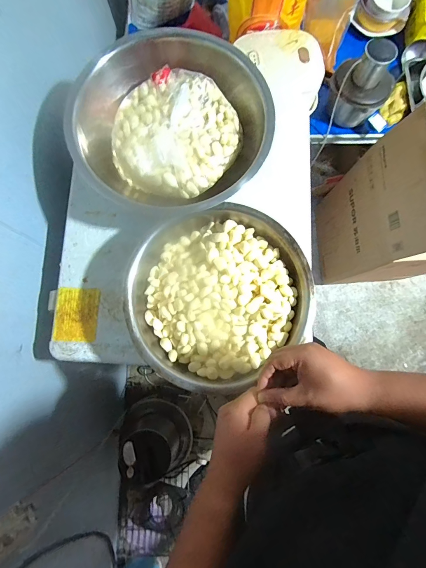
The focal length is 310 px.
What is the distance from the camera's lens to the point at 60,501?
68.1 centimetres

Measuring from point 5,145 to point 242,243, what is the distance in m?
0.468

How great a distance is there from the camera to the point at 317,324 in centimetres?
145.2

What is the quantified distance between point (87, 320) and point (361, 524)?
523mm

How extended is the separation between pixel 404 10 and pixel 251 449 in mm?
1446

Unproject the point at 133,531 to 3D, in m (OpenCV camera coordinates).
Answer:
(-0.329, 1.027, 1.281)

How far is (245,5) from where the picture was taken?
0.817 metres

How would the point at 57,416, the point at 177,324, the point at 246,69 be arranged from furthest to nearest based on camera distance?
the point at 57,416
the point at 246,69
the point at 177,324

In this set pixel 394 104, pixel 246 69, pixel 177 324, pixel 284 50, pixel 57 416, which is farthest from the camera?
pixel 394 104

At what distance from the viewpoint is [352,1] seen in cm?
99.6

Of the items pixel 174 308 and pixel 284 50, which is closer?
pixel 174 308

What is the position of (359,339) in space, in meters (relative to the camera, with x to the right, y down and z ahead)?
(0.685, 0.262, 1.449)

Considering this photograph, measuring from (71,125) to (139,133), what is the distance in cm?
11.7

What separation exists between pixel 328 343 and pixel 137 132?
1231mm

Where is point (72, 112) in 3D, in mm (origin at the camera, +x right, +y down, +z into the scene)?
(-247, -301, 542)

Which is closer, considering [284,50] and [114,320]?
[114,320]

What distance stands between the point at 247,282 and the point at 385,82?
0.837 metres

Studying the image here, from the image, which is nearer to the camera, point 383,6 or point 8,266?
point 8,266

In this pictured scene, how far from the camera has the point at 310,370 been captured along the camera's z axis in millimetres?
382

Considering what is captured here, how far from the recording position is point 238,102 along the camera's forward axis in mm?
666

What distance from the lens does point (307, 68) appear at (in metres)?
0.830

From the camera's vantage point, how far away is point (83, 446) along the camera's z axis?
38.96 inches

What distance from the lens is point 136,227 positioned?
0.651 m
